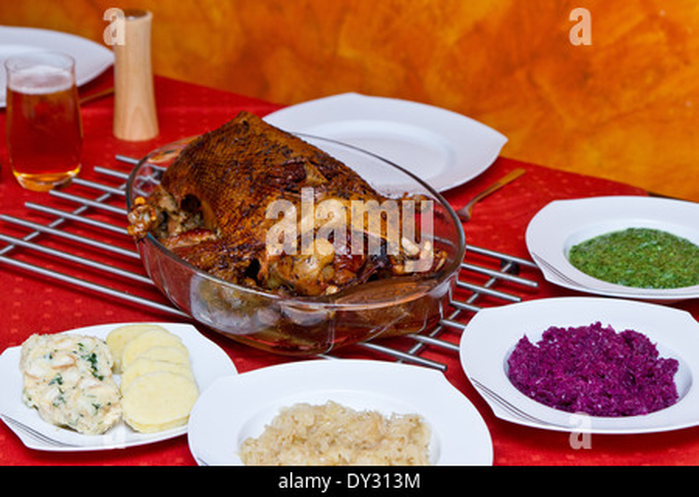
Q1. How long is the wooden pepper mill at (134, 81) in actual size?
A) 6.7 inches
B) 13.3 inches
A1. A) 6.7 inches

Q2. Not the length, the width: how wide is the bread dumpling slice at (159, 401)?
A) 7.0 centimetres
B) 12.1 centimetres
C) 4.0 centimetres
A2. A) 7.0 centimetres

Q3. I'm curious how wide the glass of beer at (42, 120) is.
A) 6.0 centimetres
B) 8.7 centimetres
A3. B) 8.7 centimetres

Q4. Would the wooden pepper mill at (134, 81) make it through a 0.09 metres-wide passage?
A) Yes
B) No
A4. A) Yes

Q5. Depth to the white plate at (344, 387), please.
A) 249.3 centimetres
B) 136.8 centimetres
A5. B) 136.8 centimetres

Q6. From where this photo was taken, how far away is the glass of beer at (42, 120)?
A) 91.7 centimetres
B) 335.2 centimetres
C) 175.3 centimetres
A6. C) 175.3 centimetres

